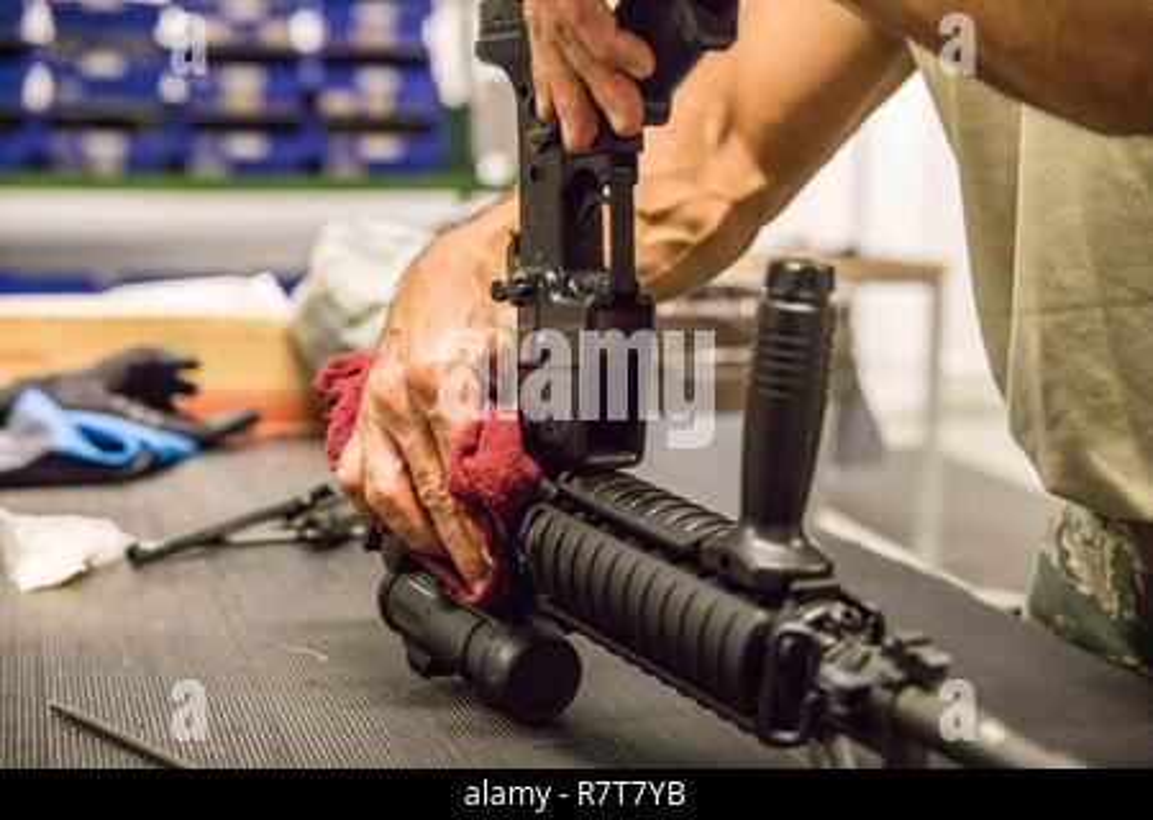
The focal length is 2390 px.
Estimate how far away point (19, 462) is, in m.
1.36
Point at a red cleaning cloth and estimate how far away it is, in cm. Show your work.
Pixel: (470, 475)
Edges: (329, 362), (516, 531)
Span in the image = sqrt((516 - 329)**2 + (531 - 362)**2) = 252 px
Physical span ~ 9.4 cm
Depth = focal length * physical span / span in the image = 2390 * 9.4 / 252 = 89.2 cm
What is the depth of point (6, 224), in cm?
312.0
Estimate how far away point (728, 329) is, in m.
2.44
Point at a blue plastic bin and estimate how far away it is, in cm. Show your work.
Pixel: (249, 152)
Edges: (188, 152), (316, 149)
Span in the image = sqrt((316 - 188)**2 + (152 - 149)**2) = 128 px
Physical span ~ 16.4 cm
Depth = focal length * physical span / span in the image = 2390 * 16.4 / 128 = 306.2 cm
